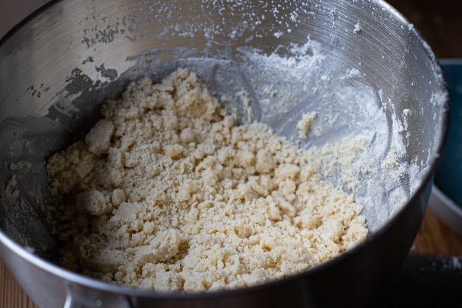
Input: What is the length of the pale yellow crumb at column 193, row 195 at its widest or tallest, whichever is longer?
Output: Approximately 15.5cm
